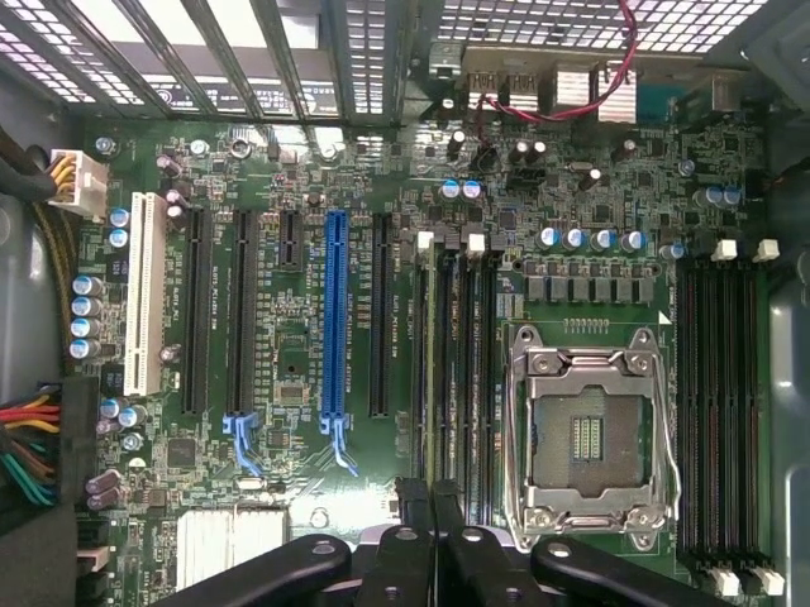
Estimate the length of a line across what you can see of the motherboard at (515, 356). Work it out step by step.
True size ≈ 31.9 cm
Endpoints: (76, 364), (765, 353)
Apparent size = √((765 - 76)² + (364 - 353)²) = 689 px
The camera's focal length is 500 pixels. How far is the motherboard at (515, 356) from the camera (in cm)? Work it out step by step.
Depth = focal length × true size / apparent size = 500 × 31.9 / 689 = 23.1 cm
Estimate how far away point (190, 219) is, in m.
0.220
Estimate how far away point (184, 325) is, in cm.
22.0
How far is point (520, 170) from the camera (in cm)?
22.5
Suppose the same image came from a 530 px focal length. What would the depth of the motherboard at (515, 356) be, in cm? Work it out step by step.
Depth = focal length × true size / apparent size = 530 × 31.9 / 689 = 24.5 cm
